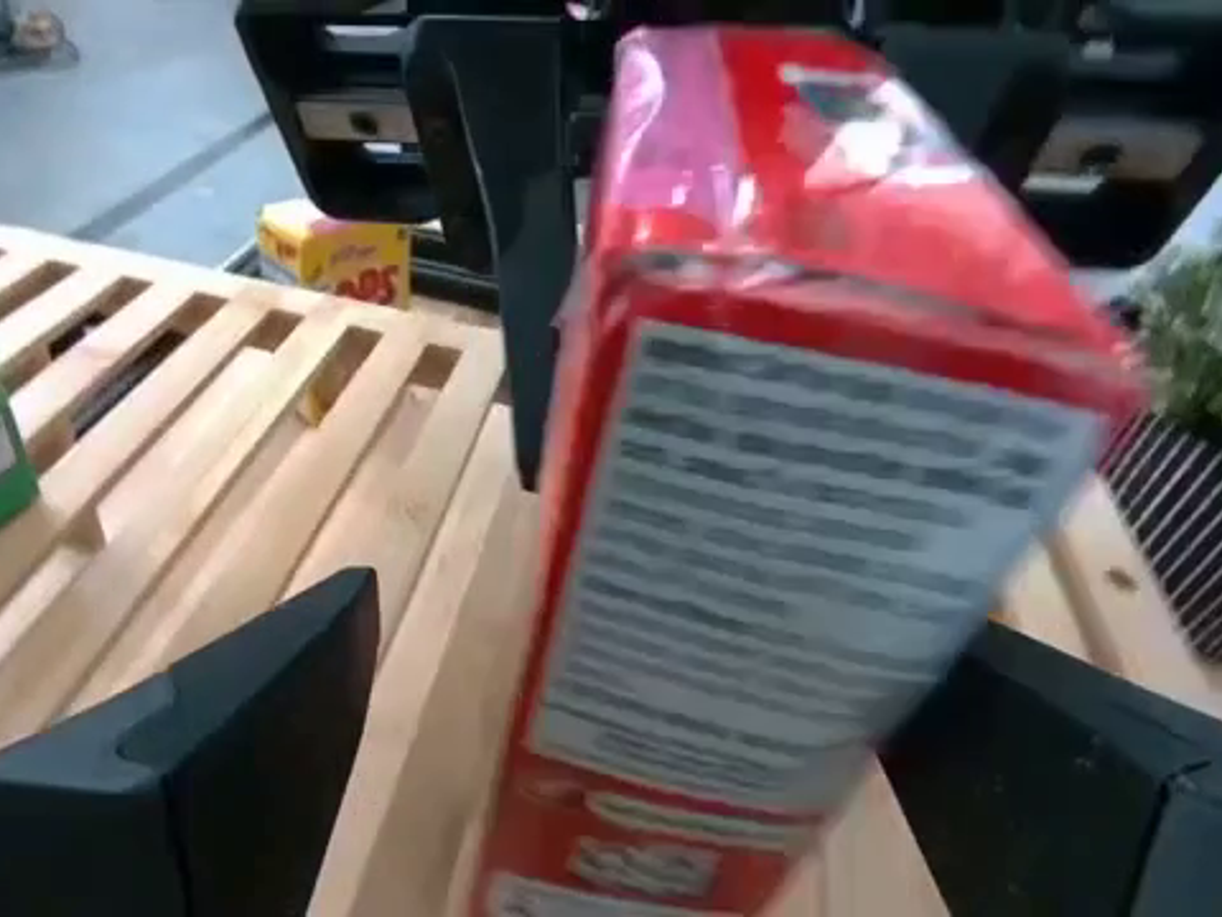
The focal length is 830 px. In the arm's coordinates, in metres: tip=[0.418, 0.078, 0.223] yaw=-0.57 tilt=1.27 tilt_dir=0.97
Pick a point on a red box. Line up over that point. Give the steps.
Red box: at (849, 383)
Spot straight below the gripper: (564, 855)
Gap right in the picture ~ 0.006 m
Gap up in the picture ~ -0.025 m (measured in the arm's xy plane; from this camera angle, the point appears above the landing spot)
Picture right, in the arm's axes = (cos(yaw), sin(yaw)) = (cos(-0.57), sin(-0.57)) = (0.842, -0.540)
Picture up, in the arm's axes = (-sin(yaw), cos(yaw)) = (0.540, 0.842)
Move = gap right * picture right + gap up * picture up = 0.006 * (0.842, -0.540) + (-0.025) * (0.540, 0.842) = (-0.008, -0.024) m
Goal = tip + move = (0.418, 0.078) + (-0.008, -0.024) = (0.410, 0.054) m
Length of the move = sqrt((-0.008)**2 + (-0.024)**2) = 0.025 m
Lined up to begin with (within 0.02 m)? 0.025 >= 0.02, so no
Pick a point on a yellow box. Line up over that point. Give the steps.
Yellow box: at (332, 255)
Spot straight below the gripper: (564, 855)
Gap right in the picture ~ -0.115 m
Gap up in the picture ~ 0.346 m
Picture right, in the arm's axes = (cos(yaw), sin(yaw)) = (cos(-0.57), sin(-0.57)) = (0.842, -0.540)
Picture up, in the arm's axes = (-sin(yaw), cos(yaw)) = (0.540, 0.842)
Move = gap right * picture right + gap up * picture up = -0.115 * (0.842, -0.540) + 0.346 * (0.540, 0.842) = (0.090, 0.353) m
Goal = tip + move = (0.418, 0.078) + (0.090, 0.353) = (0.508, 0.431) m
Length of the move = sqrt(0.090**2 + 0.353**2) = 0.364 m
Lined up to begin with (within 0.02 m)? 0.364 >= 0.02, so no
